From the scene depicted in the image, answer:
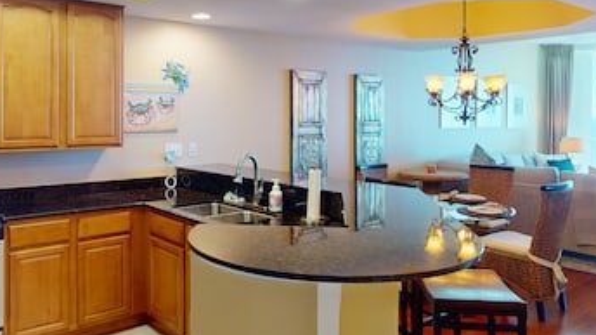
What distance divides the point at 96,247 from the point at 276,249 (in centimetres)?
213

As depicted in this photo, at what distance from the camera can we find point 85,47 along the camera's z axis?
11.5 ft

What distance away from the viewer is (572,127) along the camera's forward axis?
9754 millimetres

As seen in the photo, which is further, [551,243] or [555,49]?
[555,49]

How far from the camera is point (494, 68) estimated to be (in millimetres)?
8659

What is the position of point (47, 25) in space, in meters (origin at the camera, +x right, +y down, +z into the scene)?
(-1.73, -0.98, 3.32)

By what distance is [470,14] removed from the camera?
5251 mm

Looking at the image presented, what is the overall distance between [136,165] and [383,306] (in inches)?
107

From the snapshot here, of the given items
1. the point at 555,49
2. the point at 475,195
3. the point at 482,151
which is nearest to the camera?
the point at 475,195

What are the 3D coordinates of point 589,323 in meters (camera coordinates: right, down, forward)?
(2.15, 1.13, 4.13)

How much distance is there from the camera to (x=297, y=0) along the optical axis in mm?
3595

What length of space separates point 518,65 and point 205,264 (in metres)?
8.50

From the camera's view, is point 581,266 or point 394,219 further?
point 581,266

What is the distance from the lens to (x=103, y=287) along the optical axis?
3.59m

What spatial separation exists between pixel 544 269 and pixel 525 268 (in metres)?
0.12

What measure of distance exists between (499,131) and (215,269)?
774cm

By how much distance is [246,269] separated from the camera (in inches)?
65.0

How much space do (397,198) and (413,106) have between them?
3937 mm

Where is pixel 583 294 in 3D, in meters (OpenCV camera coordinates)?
(2.45, 1.07, 4.79)

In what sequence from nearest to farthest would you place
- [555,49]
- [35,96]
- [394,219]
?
[394,219] → [35,96] → [555,49]

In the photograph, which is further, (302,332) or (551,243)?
(551,243)

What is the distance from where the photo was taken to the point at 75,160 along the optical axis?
3.83 meters

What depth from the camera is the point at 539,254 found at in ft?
13.2
